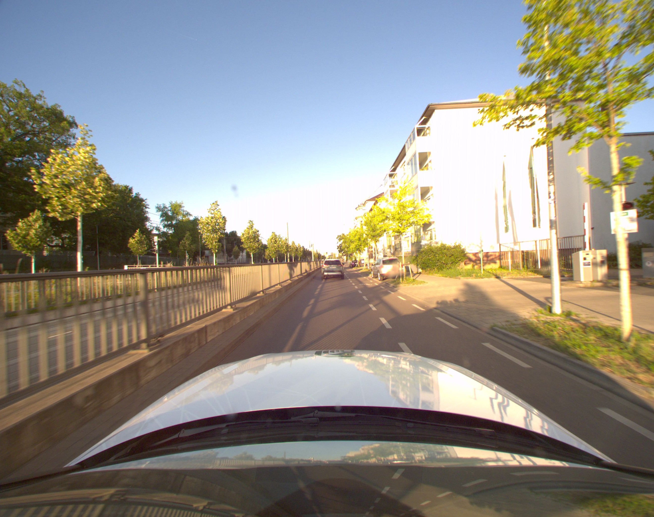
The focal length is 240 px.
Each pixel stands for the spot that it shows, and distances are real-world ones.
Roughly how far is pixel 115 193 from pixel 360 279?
1530 cm

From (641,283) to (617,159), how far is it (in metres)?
9.61

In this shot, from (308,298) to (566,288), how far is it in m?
9.50

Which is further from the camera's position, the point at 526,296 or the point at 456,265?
the point at 456,265

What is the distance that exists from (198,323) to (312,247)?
24.5 meters

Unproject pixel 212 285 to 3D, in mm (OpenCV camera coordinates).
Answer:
(-2325, 556, 4796)

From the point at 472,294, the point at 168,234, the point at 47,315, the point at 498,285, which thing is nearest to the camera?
the point at 47,315

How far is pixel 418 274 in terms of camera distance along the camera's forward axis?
64.0 feet

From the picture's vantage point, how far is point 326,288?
13080 millimetres

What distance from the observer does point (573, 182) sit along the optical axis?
65.5ft

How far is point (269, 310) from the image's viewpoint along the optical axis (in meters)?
6.89

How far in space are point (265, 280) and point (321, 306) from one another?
2116 millimetres

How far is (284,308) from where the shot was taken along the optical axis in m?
7.77

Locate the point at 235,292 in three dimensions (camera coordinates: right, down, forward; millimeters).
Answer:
(-2286, 840, 5813)

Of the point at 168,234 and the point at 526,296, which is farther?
the point at 168,234

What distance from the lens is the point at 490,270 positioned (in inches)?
702

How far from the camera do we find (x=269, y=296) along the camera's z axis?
813 cm

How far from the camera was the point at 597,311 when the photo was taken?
557cm

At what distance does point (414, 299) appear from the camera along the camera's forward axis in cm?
950

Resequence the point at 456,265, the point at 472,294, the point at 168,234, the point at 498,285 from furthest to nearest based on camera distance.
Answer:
the point at 168,234, the point at 456,265, the point at 498,285, the point at 472,294

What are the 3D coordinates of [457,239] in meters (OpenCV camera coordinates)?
(10.33, -1.43, 20.04)

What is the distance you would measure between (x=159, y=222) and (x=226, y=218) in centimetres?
7333

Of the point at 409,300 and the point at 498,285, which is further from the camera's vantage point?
the point at 498,285
